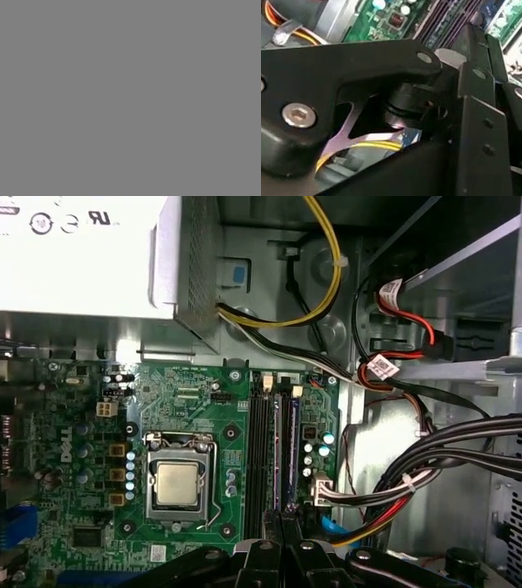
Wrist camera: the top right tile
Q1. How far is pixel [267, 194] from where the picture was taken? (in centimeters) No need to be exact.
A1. From the lens, pixel [267, 194] is about 7 cm away.

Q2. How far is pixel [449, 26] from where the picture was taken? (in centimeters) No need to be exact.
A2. From the lens, pixel [449, 26] is about 23 cm away.

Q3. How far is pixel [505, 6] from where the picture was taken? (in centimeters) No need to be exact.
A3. From the lens, pixel [505, 6] is about 22 cm away.

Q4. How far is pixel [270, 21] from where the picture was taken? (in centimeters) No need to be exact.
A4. From the lens, pixel [270, 21] is about 22 cm away.

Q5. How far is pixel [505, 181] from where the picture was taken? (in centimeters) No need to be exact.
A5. From the lens, pixel [505, 181] is about 8 cm away.

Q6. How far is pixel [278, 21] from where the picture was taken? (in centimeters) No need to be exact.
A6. From the lens, pixel [278, 21] is about 23 cm away.

